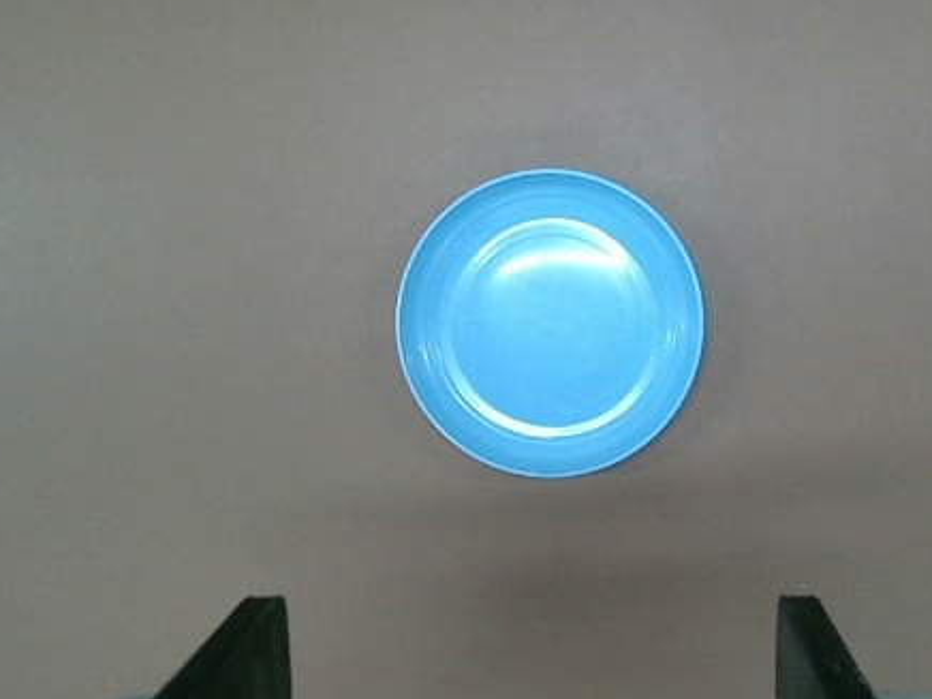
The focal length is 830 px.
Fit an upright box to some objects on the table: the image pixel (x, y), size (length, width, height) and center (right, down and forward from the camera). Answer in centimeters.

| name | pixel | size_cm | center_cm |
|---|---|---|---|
| blue plate | [550, 323] | [19.2, 19.1, 1.7] | [5.5, -1.8, 54.5] |

